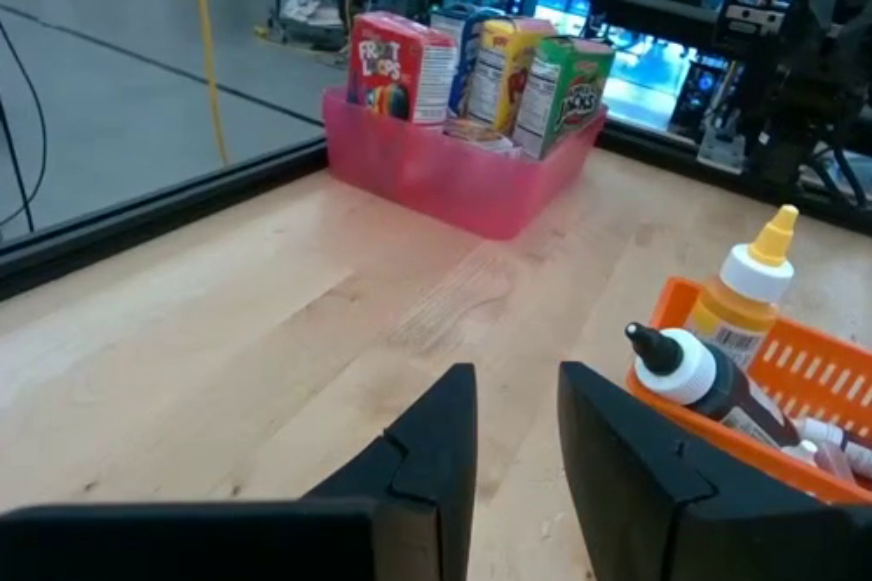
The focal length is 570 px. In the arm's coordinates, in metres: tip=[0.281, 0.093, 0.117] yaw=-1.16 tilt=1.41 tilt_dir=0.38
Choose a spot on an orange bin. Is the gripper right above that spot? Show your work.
Orange bin: pixel (834, 382)
Where the gripper would land: below the image
Offset right in the image ≈ 0.199 m
Offset up in the image ≈ 0.139 m
Image right, in the arm's axes = (cos(yaw), sin(yaw)) = (cos(-1.16), sin(-1.16)) = (0.399, -0.917)
Image up, in the arm's axes = (-sin(yaw), cos(yaw)) = (0.917, 0.399)
Move = offset right × image right + offset up × image up = 0.199 × (0.399, -0.917) + 0.139 × (0.917, 0.399) = (0.207, -0.127) m
New position = tip + move = (0.281, 0.093) + (0.207, -0.127) = (0.488, -0.034) m
Length of the move = √(0.207² + (-0.127)²) = 0.243 m
Lined up (within 0.02 m)? 0.243 ≥ 0.02, so no
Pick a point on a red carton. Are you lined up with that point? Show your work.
Red carton: pixel (405, 56)
Where the gripper would land: below the image
Offset right in the image ≈ -0.053 m
Offset up in the image ≈ 0.348 m
Image right, in the arm's axes = (cos(yaw), sin(yaw)) = (cos(-1.16), sin(-1.16)) = (0.399, -0.917)
Image up, in the arm's axes = (-sin(yaw), cos(yaw)) = (0.917, 0.399)
Move = offset right × image right + offset up × image up = -0.053 × (0.399, -0.917) + 0.348 × (0.917, 0.399) = (0.298, 0.187) m
New position = tip + move = (0.281, 0.093) + (0.298, 0.187) = (0.579, 0.280) m
Length of the move = √(0.298² + 0.187²) = 0.352 m
Lined up (within 0.02 m)? 0.352 ≥ 0.02, so no
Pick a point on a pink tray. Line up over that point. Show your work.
Pink tray: pixel (485, 191)
Where the gripper would land: below the image
Offset right in the image ≈ 0.019 m
Offset up in the image ≈ 0.300 m
Image right, in the arm's axes = (cos(yaw), sin(yaw)) = (cos(-1.16), sin(-1.16)) = (0.399, -0.917)
Image up, in the arm's axes = (-sin(yaw), cos(yaw)) = (0.917, 0.399)
Move = offset right × image right + offset up × image up = 0.019 × (0.399, -0.917) + 0.300 × (0.917, 0.399) = (0.283, 0.102) m
New position = tip + move = (0.281, 0.093) + (0.283, 0.102) = (0.564, 0.195) m
Length of the move = √(0.283² + 0.102²) = 0.301 m
Lined up to begin with (within 0.02 m)? 0.301 ≥ 0.02, so no
